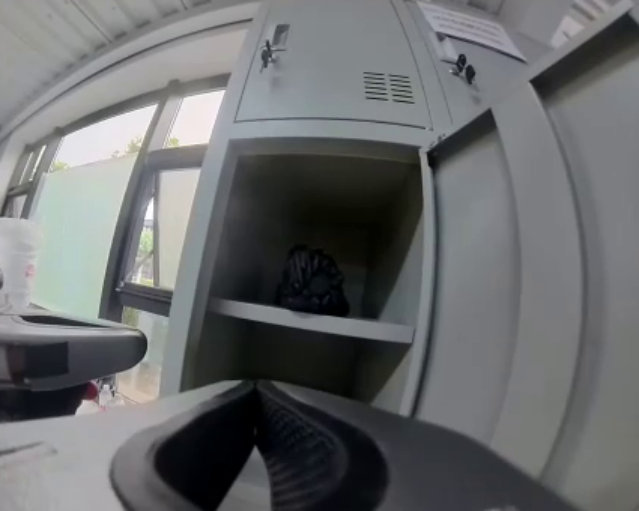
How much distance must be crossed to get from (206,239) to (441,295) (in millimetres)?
259

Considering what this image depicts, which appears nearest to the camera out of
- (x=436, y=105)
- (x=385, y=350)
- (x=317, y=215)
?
(x=436, y=105)

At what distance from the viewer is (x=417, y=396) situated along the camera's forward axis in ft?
0.68

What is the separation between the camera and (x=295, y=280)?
280 millimetres

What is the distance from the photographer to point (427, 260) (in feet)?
0.77

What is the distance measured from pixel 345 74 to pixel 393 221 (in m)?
0.26

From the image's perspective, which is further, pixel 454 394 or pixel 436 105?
pixel 436 105

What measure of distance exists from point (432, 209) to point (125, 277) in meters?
1.36

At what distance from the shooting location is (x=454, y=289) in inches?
8.25

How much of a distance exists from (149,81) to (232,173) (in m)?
1.78

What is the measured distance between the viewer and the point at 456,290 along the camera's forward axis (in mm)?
207

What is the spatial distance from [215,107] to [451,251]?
61.74 inches

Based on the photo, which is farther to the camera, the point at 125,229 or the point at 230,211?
the point at 125,229

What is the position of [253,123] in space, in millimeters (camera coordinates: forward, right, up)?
(273, -80, 178)

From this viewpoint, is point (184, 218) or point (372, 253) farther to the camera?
point (184, 218)

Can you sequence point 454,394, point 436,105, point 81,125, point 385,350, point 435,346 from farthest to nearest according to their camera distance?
point 81,125 → point 385,350 → point 436,105 → point 435,346 → point 454,394

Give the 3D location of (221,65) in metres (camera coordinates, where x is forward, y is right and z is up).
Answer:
(1.147, -0.549, 1.259)

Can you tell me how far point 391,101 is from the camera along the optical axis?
0.28m

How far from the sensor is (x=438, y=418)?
7.06 inches

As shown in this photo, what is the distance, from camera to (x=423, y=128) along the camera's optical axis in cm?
27.2

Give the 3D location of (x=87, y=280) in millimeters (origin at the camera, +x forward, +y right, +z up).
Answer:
(908, -1371, -135)

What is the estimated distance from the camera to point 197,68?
112.7 cm

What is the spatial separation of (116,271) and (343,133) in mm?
1281
